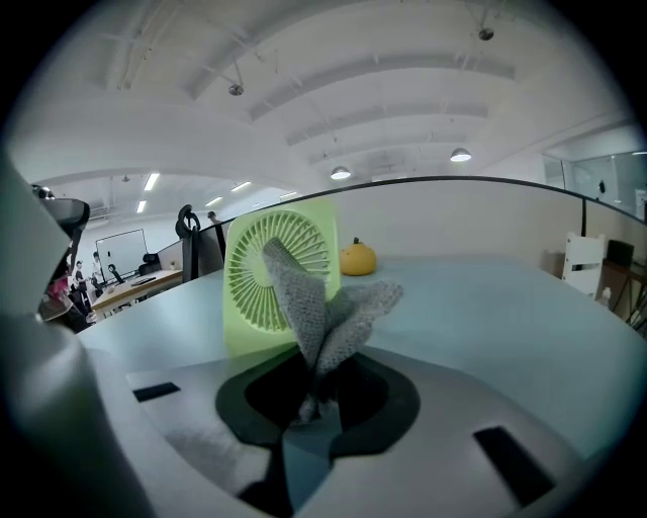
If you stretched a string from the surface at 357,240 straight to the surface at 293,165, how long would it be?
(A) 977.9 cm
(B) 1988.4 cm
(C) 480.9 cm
C
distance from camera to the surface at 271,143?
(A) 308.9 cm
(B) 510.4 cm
A
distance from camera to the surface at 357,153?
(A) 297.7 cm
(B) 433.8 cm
B
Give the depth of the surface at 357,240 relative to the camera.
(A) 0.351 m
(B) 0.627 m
A
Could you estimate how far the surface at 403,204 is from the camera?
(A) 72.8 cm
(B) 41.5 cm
B
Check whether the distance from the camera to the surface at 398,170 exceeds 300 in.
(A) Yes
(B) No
B
